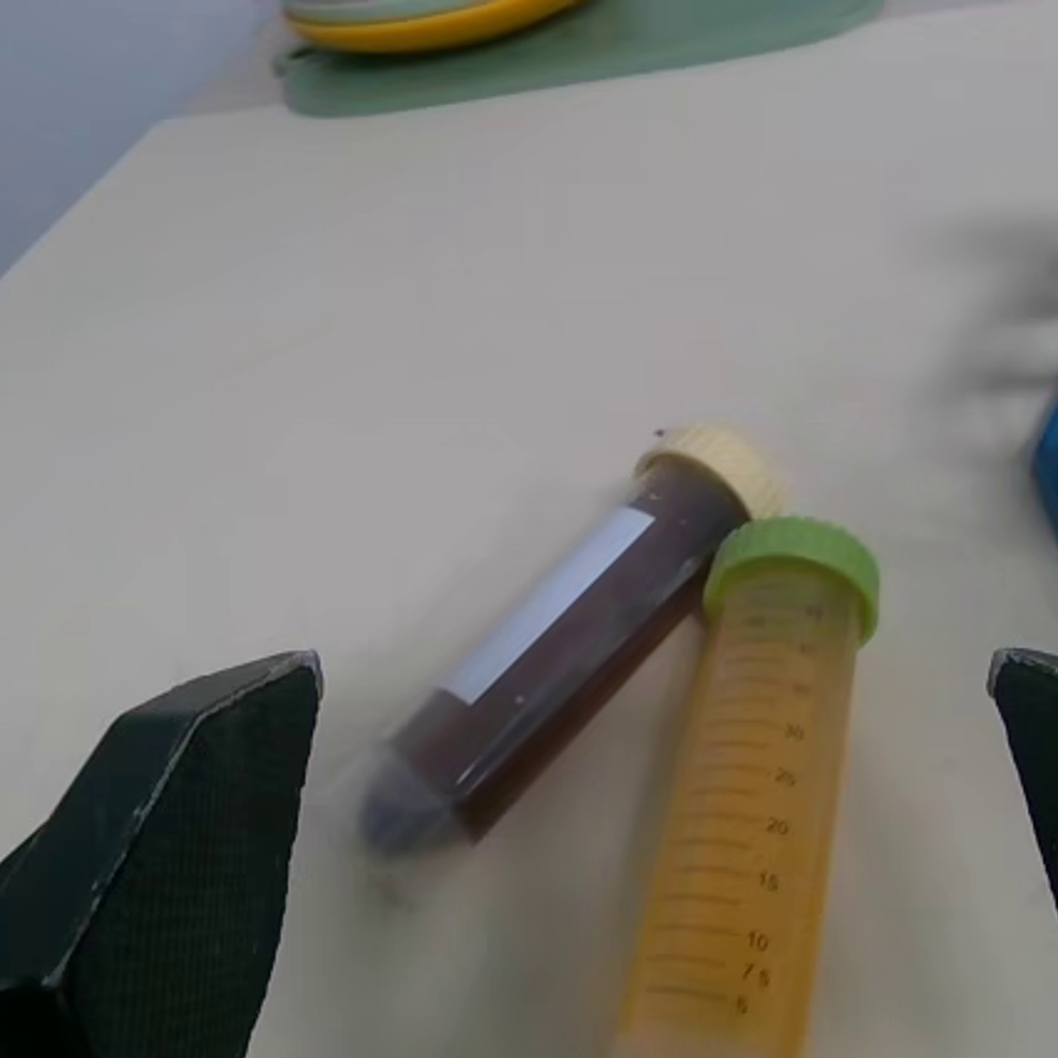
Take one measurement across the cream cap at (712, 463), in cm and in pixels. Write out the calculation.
Physical size ≈ 3.0 cm
Opposite edges: (656, 442), (784, 490)
Size in pixels = √((784 - 656)² + (490 - 442)²) = 137 px
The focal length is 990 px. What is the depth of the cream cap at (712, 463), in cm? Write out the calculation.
Distance = focal length × physical size / size in pixels = 990 × 3.0 / 137 = 21.7 cm
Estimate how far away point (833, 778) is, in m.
0.17
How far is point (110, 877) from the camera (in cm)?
6.0
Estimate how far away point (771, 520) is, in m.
0.19
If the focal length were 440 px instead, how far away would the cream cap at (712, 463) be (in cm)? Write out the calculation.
Distance = focal length × physical size / size in pixels = 440 × 3.0 / 137 = 9.6 cm
